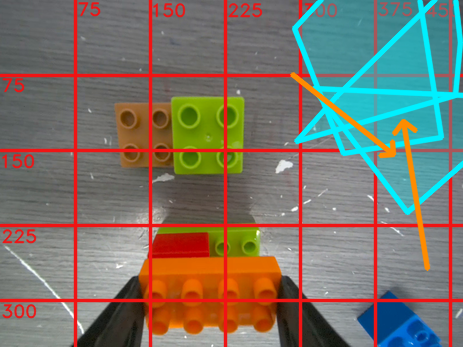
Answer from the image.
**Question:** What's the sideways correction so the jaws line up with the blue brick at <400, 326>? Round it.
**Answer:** My estimate is 5 inches to the right.

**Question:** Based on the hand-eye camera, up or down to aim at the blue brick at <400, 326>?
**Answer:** The gripper should go down.

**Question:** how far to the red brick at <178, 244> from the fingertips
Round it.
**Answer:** 1 inch away.

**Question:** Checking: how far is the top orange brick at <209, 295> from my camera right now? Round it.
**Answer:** The camera is 3 inches from the top orange brick at <209, 295>.

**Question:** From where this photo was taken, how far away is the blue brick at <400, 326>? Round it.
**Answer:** The camera is 5 inches from the blue brick at <400, 326>.

